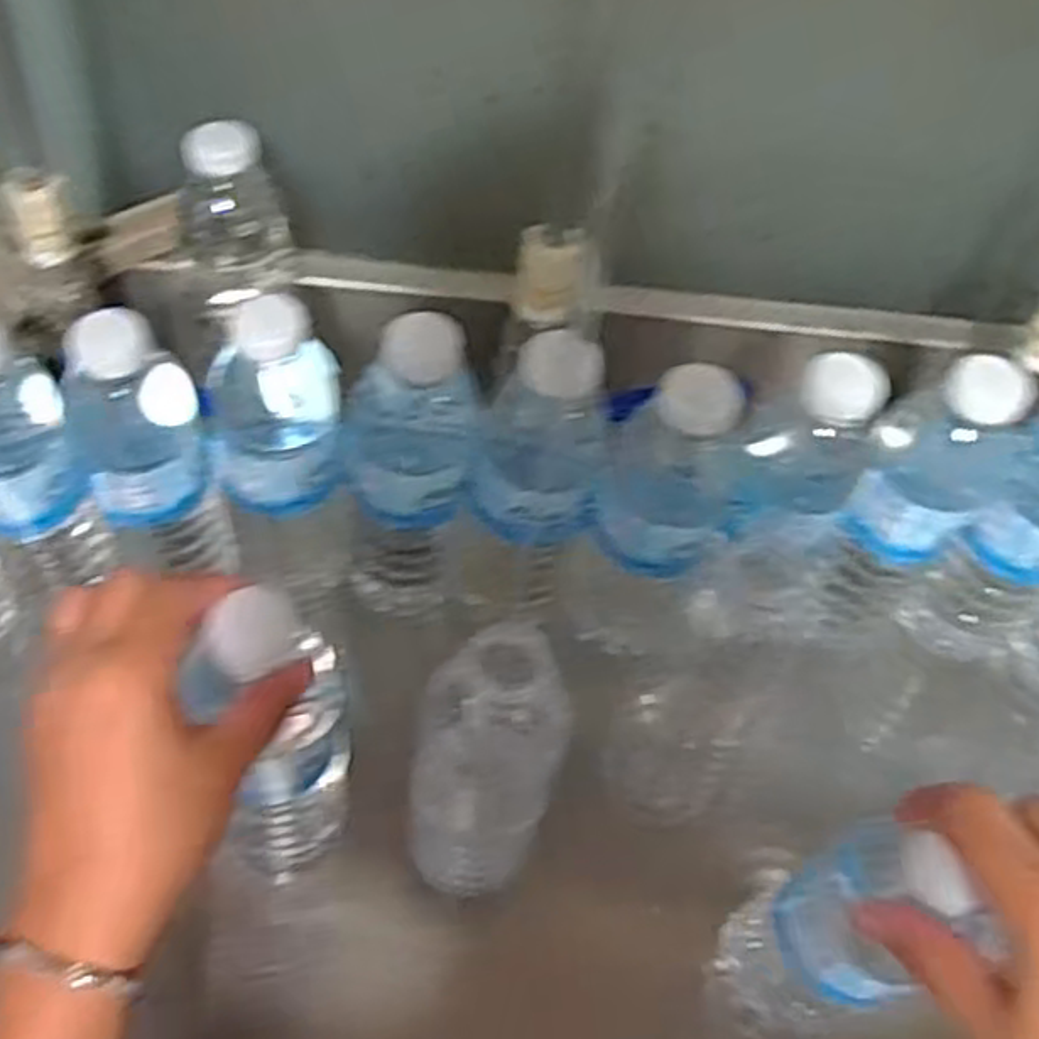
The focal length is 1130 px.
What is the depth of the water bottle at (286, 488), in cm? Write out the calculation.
Edges: (292, 294), (307, 626)
Actual span ≈ 16.5 cm
Span in pixels = sqrt((307 - 292)^2 + (626 - 294)^2) = 332 px
Distance = focal length * actual span / span in pixels = 1130 * 16.5 / 332 = 56.2 cm
